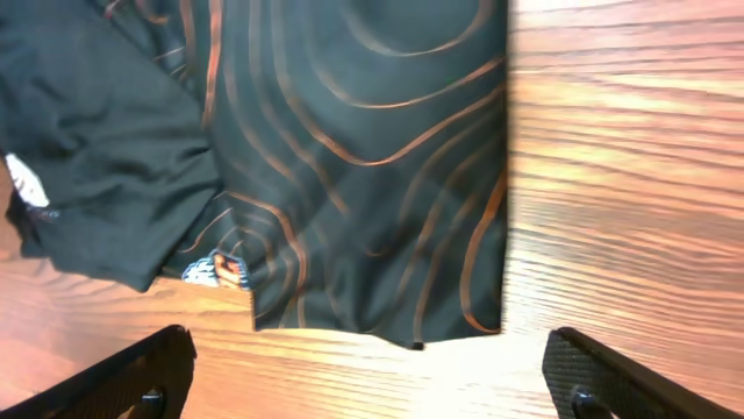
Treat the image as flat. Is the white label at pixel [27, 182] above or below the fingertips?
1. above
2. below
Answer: 1
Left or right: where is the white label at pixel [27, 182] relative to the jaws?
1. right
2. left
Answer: 2
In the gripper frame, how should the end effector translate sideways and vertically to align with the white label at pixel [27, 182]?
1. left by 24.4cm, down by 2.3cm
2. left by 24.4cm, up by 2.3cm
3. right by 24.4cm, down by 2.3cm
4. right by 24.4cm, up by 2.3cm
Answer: 1
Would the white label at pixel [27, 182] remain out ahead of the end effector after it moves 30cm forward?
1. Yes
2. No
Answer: 2
